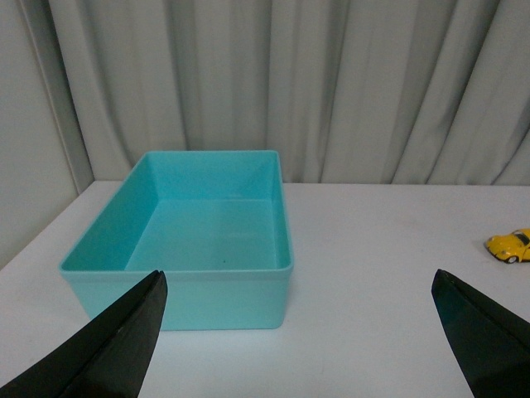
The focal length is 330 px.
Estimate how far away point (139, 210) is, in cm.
52.9
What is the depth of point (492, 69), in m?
0.545
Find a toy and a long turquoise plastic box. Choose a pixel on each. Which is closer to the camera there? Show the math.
Toy: at (510, 248), depth ≈ 48.4 cm
Long turquoise plastic box: at (199, 217), depth ≈ 58.3 cm
Comparison: 48.4 < 58.3
Closer: toy
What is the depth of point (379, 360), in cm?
35.8
